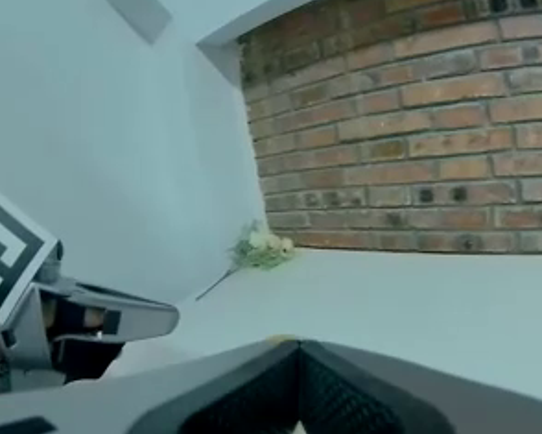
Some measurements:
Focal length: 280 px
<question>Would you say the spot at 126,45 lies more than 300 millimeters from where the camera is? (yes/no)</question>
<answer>Yes</answer>
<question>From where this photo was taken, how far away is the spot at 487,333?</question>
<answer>About 321 millimeters</answer>
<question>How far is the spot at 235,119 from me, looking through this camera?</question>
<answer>About 838 millimeters</answer>
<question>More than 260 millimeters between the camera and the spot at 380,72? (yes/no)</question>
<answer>Yes</answer>
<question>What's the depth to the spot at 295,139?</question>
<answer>About 778 millimeters</answer>
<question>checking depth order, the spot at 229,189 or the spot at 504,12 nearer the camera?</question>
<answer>The spot at 504,12</answer>
